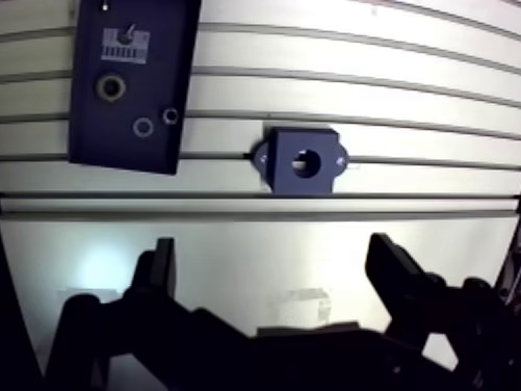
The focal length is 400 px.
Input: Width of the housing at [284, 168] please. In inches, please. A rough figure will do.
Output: around 3 inches
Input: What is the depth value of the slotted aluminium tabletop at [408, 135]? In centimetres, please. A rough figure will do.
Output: around 46 centimetres
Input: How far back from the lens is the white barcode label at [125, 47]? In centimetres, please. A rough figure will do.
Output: around 41 centimetres
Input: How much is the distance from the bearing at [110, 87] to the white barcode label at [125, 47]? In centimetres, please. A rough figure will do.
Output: around 5 centimetres
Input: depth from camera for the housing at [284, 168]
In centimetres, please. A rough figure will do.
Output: around 45 centimetres
